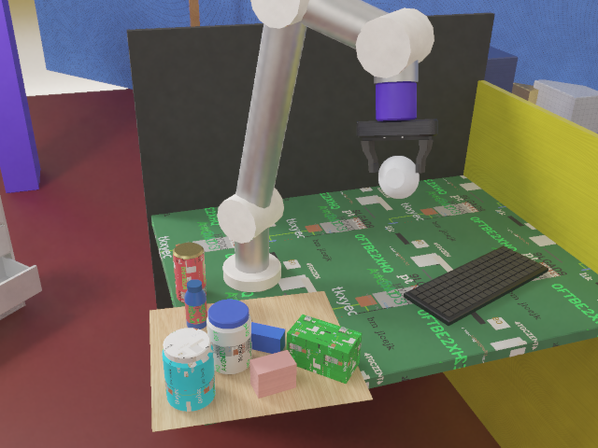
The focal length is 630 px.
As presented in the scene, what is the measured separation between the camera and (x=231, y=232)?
135.7cm

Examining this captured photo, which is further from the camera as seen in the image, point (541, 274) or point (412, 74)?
point (541, 274)

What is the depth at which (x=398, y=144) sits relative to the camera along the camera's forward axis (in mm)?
1869

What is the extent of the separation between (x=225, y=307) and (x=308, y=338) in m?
0.163

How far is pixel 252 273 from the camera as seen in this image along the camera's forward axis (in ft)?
4.618

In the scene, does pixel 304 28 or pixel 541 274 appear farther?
pixel 541 274

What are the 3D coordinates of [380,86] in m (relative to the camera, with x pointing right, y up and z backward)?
(0.144, 0.243, -1.103)

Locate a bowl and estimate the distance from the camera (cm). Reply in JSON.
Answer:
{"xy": [398, 177], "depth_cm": 113.8}

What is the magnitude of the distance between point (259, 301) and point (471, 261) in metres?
0.527

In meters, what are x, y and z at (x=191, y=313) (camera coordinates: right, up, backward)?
(-0.218, -0.180, -1.262)

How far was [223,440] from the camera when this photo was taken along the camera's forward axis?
78.98 inches

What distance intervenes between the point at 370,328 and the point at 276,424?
36.14 inches

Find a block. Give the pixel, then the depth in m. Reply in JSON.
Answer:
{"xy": [273, 373], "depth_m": 1.101}

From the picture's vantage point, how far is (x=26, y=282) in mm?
2384

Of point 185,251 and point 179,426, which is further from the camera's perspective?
point 185,251

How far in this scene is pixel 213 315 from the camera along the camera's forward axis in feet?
3.689

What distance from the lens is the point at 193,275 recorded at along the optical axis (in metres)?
1.325

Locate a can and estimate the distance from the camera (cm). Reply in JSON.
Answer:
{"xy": [188, 267], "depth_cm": 131.1}

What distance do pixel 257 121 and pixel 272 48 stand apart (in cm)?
15.1

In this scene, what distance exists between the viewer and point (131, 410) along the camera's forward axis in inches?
83.08
